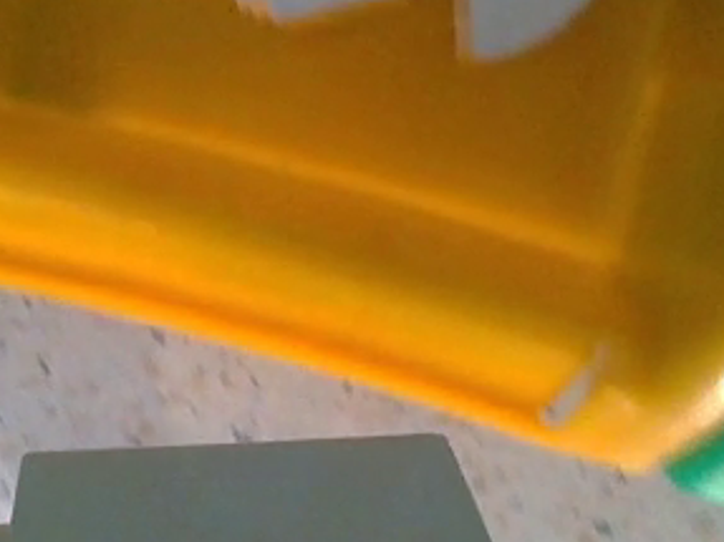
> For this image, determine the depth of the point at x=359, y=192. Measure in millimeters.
150 mm.
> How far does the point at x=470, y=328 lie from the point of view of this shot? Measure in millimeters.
128 mm.
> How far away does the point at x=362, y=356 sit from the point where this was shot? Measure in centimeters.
13.8 cm.
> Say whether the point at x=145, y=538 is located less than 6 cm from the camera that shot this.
No.
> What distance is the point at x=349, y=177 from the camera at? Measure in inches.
6.4 in.
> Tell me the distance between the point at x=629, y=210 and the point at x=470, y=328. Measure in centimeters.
4.0 cm.
